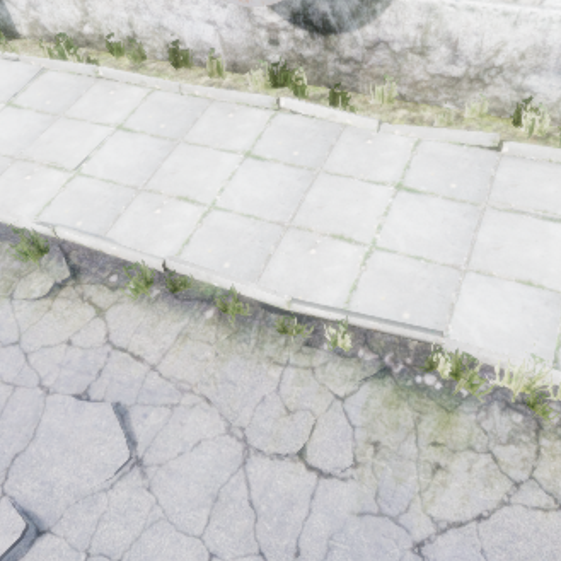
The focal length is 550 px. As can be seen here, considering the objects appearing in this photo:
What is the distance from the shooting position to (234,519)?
4257 mm

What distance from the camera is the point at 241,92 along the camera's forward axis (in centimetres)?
786

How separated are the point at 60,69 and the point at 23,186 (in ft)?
8.97

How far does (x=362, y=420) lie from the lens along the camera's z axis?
4723 millimetres

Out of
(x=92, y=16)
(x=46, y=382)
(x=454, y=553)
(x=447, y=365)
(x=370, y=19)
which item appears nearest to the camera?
(x=454, y=553)

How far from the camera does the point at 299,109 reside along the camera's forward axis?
7689 mm

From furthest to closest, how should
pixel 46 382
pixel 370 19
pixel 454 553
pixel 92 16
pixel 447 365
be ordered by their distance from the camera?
1. pixel 92 16
2. pixel 370 19
3. pixel 46 382
4. pixel 447 365
5. pixel 454 553

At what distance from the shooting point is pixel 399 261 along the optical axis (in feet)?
19.2

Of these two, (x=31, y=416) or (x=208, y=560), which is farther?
(x=31, y=416)

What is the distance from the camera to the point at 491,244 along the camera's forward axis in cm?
590

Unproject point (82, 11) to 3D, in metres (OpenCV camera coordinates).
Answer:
(-3.06, -4.11, 8.78)

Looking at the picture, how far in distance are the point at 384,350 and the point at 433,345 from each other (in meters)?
0.47

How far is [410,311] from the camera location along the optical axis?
5.43m

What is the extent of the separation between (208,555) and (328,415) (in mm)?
1510

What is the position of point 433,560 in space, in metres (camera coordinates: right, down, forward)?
(1.15, 2.12, 3.95)

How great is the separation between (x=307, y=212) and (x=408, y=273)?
1.43m

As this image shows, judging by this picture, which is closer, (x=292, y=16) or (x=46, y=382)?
(x=46, y=382)

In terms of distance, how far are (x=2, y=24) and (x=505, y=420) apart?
10.1 metres

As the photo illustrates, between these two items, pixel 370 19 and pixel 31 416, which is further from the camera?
pixel 370 19

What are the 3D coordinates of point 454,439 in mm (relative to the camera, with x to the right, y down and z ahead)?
(1477, 1365, 4548)

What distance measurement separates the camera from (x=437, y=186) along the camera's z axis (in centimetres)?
654

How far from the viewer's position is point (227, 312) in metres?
5.58

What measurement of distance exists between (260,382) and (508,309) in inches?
99.2
